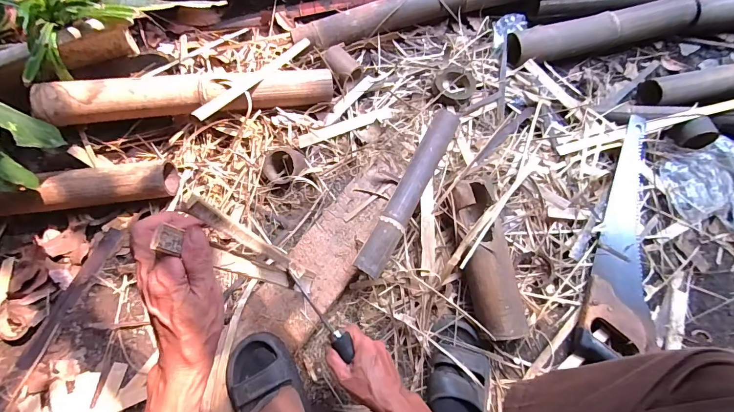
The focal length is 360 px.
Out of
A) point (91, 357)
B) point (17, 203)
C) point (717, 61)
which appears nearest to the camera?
point (91, 357)

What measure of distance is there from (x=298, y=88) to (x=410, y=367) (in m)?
0.60

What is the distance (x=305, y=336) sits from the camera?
2.013ft

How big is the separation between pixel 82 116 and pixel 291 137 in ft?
1.30

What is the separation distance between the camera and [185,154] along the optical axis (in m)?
0.79

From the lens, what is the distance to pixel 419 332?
637mm

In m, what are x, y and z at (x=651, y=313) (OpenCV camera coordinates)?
(0.537, 0.203, 0.675)

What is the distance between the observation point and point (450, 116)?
762 millimetres

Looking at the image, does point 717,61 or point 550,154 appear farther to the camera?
point 717,61

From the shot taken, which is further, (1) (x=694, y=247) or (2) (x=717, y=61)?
(2) (x=717, y=61)

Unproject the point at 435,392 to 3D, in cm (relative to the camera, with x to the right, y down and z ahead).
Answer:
(11.3, 30.6, 58.8)

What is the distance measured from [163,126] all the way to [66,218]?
281mm

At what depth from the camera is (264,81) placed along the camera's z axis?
2.461ft

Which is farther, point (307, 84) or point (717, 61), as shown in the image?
point (717, 61)

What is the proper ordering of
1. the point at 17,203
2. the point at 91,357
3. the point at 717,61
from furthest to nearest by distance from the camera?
the point at 717,61 → the point at 17,203 → the point at 91,357

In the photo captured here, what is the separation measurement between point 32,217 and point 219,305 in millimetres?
740

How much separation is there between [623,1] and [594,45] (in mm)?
140

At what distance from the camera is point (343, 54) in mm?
837

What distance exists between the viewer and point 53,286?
2.289 ft

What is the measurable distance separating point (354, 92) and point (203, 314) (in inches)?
25.40

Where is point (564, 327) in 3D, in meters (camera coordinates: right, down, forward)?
(0.365, 0.225, 0.660)

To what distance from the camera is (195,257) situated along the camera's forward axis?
0.30 metres

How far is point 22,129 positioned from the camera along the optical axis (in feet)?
2.02
